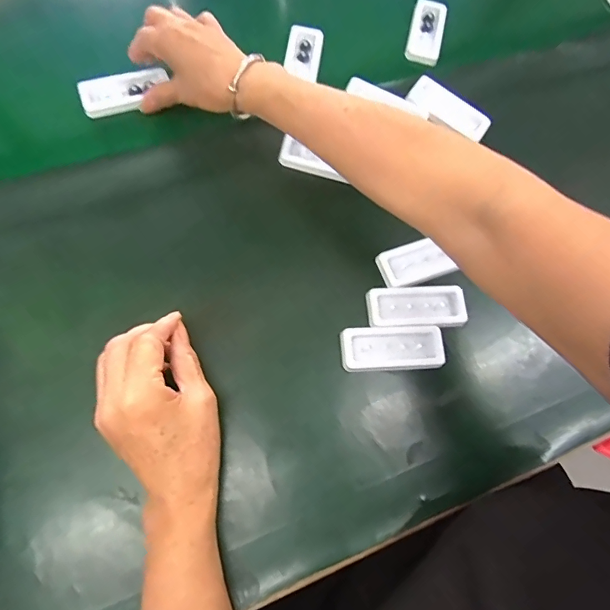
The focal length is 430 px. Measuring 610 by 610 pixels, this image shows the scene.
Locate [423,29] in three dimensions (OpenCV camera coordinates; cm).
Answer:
(13.9, -32.1, 49.9)

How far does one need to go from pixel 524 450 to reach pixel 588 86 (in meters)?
0.56

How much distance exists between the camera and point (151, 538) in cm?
27.6

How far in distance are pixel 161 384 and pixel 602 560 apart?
277mm

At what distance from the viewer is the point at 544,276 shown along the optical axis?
25.1cm

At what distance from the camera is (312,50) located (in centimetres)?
47.3

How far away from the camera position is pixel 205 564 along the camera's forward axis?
0.900 feet

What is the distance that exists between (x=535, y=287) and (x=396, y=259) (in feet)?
0.48

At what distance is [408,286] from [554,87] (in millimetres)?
522

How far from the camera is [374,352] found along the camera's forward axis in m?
0.36

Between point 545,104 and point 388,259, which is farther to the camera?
point 545,104

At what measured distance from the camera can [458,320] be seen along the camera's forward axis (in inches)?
14.94

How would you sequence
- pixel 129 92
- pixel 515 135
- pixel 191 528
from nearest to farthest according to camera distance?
1. pixel 191 528
2. pixel 129 92
3. pixel 515 135

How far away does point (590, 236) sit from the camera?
24.0cm

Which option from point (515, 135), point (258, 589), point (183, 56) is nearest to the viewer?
point (258, 589)

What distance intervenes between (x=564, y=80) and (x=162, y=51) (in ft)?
1.96

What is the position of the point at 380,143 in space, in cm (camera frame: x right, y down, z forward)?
(5.4, -11.5, 30.4)

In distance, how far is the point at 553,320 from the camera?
10.02 inches

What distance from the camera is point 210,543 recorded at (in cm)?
28.3

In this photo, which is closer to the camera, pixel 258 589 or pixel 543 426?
pixel 258 589

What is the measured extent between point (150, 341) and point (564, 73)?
0.71m

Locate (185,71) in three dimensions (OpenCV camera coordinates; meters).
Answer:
(-0.105, -0.204, 0.373)

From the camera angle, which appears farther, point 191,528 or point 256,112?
point 256,112
